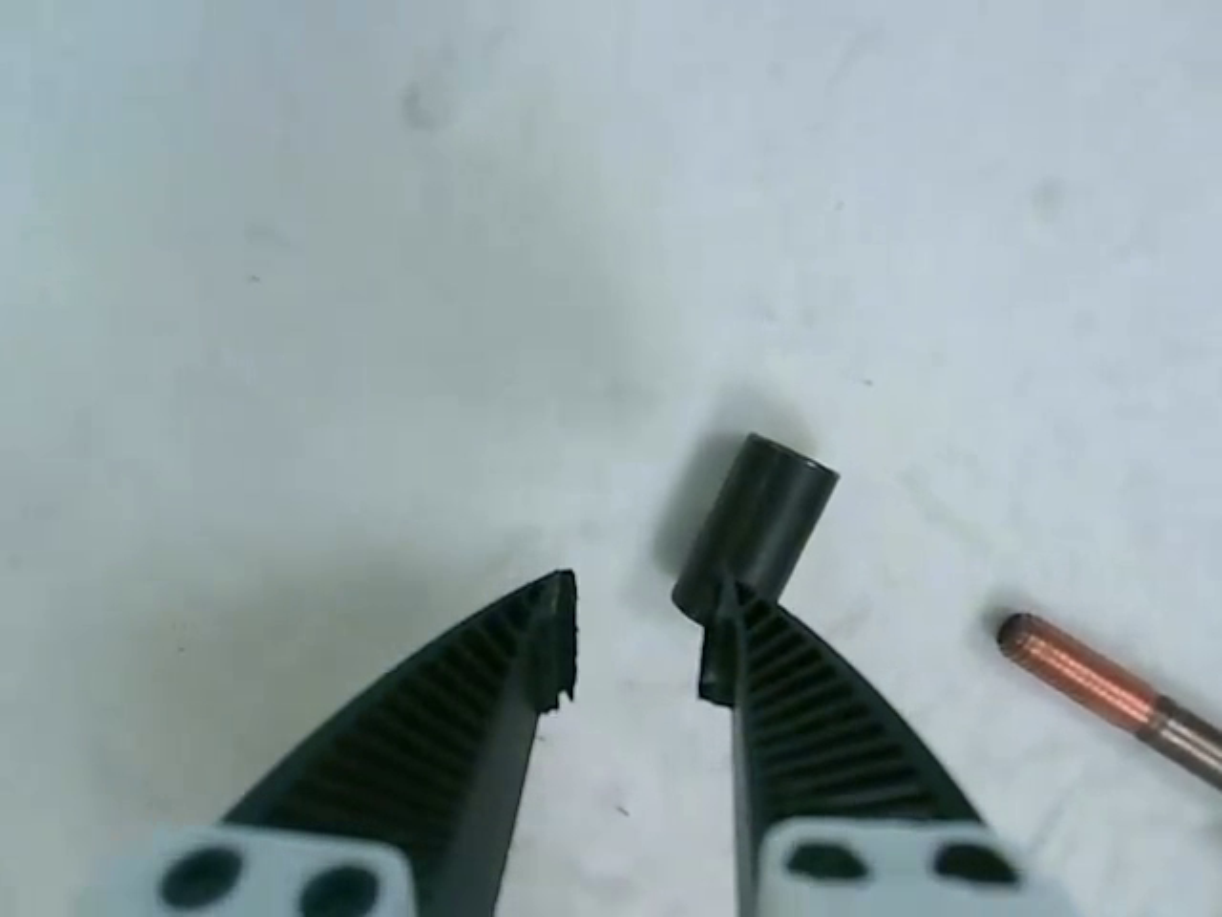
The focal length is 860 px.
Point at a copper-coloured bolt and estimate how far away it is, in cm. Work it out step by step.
Pixel: (1106, 684)
Edges: (1102, 719), (1131, 672)
Span in pixels = √((1131 − 1102)² + (719 − 672)²) = 55 px
Physical span ≈ 1.0 cm
Distance from the camera = focal length × physical span ÷ span in pixels = 860 × 1.0 ÷ 55 = 15.6 cm
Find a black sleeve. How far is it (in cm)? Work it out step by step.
Pixel: (762, 522)
Edges: (707, 516), (796, 561)
Span in pixels = √((796 − 707)² + (561 − 516)²) = 100 px
Physical span ≈ 1.8 cm
Distance from the camera = focal length × physical span ÷ span in pixels = 860 × 1.8 ÷ 100 = 15.5 cm
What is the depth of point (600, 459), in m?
0.161
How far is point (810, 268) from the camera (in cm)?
15.6
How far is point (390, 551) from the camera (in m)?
0.165
